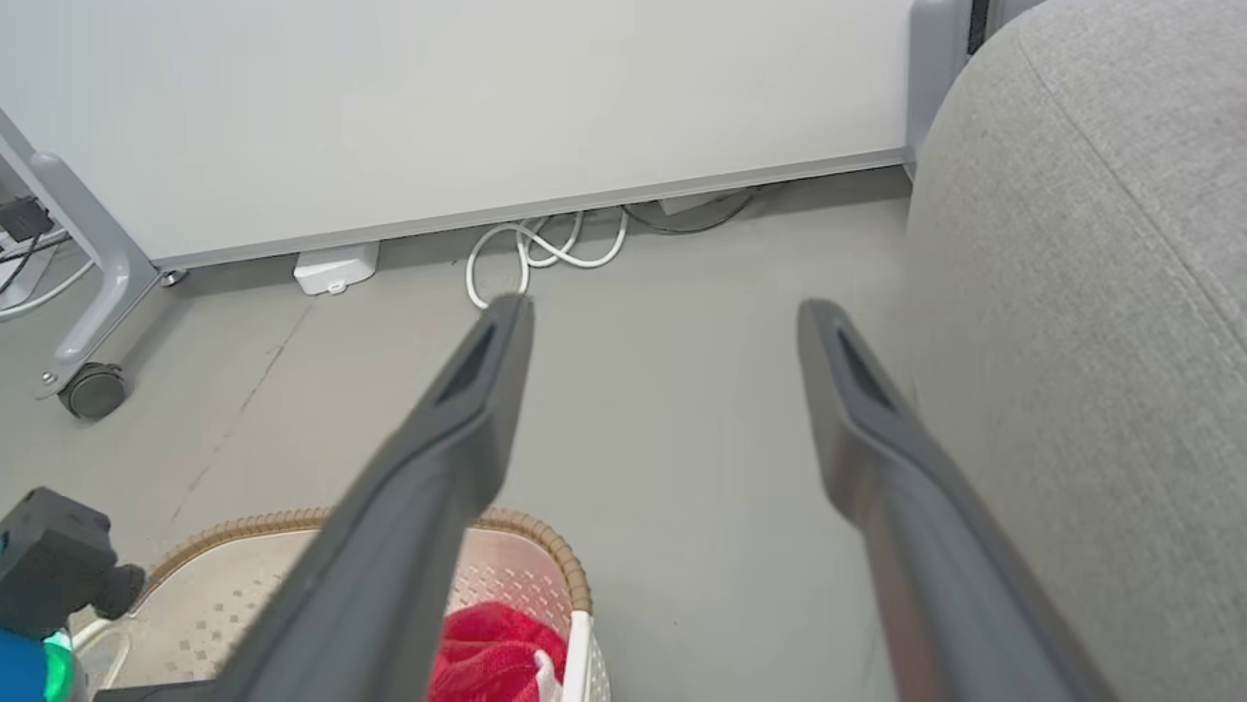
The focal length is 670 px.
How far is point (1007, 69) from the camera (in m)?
0.312
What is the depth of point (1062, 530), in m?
0.212
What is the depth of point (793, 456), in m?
0.545
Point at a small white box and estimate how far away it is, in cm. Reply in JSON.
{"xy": [331, 268], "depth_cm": 82.1}
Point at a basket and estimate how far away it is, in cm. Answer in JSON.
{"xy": [166, 642], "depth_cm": 38.9}
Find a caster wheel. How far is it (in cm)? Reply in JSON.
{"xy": [94, 392], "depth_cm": 72.0}
